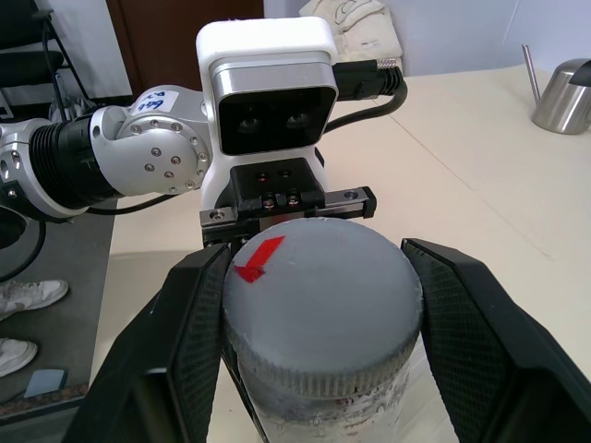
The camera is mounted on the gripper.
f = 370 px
The lid seen at column 319, row 291 has a width of 4.5 centimeters.
